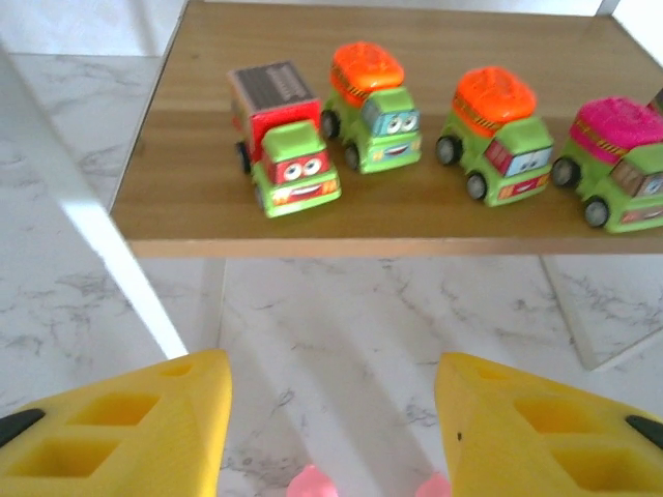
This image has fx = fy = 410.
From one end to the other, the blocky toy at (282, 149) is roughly 0.06 m.
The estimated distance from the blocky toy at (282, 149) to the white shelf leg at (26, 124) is 0.07 m.
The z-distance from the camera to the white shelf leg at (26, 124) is 0.10 m.
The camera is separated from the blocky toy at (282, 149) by 0.14 m.
